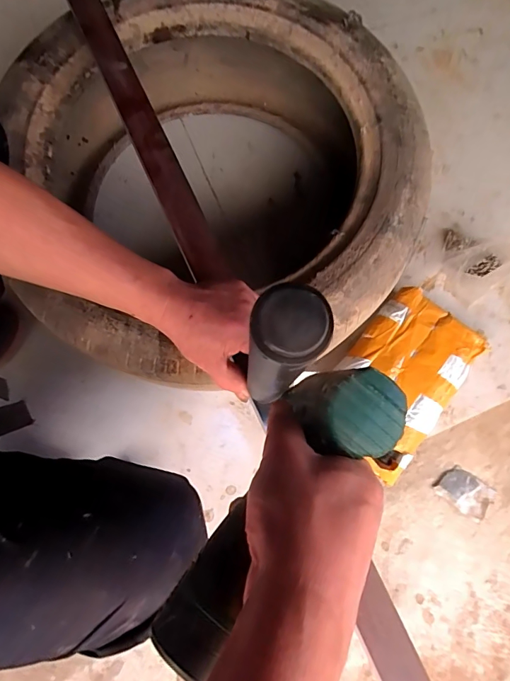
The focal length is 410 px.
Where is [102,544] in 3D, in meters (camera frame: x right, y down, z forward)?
(-0.123, 0.163, 0.337)

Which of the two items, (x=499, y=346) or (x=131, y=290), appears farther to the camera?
(x=499, y=346)

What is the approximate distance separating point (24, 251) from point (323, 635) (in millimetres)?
325

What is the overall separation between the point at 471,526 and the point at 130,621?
660 mm

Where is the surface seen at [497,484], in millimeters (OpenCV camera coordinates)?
(446, 264, 783)

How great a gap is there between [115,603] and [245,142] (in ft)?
2.478

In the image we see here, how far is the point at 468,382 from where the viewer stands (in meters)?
0.710

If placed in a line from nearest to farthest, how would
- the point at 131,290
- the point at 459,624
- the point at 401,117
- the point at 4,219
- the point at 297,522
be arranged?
the point at 297,522 → the point at 4,219 → the point at 131,290 → the point at 401,117 → the point at 459,624

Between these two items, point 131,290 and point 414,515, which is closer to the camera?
point 131,290

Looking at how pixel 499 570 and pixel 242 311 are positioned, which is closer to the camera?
pixel 242 311

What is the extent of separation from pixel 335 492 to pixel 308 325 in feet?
0.304

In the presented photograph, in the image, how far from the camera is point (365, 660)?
72.9cm

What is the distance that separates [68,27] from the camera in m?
0.559

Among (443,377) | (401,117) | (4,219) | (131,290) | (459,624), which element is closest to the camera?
(4,219)

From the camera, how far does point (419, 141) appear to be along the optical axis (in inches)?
21.32

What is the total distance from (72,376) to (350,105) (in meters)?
0.603

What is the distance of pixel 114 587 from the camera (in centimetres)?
32.8

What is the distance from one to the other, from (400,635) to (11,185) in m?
0.504

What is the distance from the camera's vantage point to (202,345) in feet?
1.270

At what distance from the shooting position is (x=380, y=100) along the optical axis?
555 mm

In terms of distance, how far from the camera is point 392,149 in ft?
1.770

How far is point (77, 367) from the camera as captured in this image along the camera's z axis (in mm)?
698

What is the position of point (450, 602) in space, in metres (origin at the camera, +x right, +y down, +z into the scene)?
(0.342, 0.456, 0.750)
